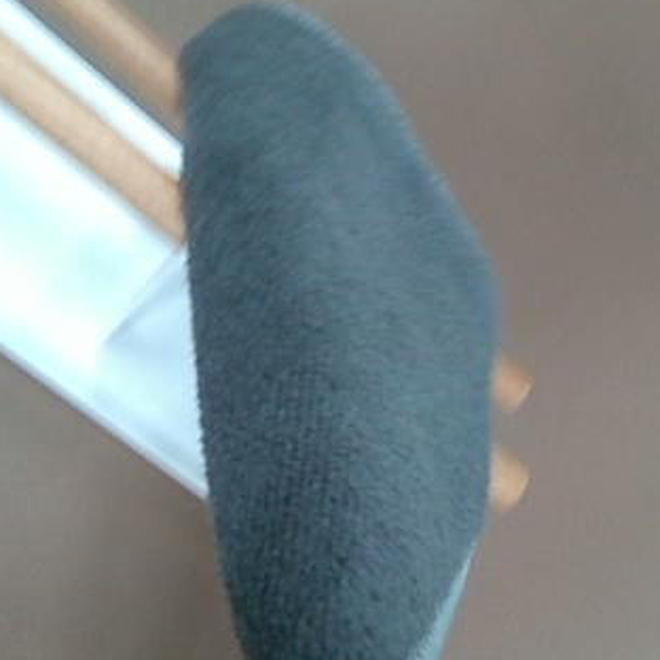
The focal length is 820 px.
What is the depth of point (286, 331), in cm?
13.5
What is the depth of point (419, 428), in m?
0.132
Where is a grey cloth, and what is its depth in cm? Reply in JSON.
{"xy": [345, 307], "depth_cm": 13.9}
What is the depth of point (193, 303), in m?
0.144
